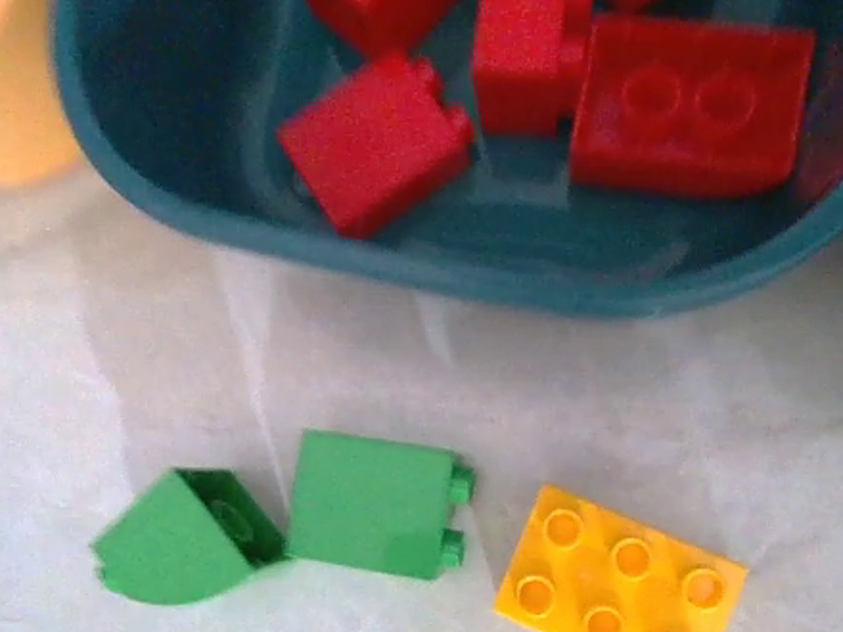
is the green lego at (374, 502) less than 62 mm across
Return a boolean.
true
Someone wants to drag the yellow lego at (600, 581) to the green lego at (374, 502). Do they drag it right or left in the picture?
left
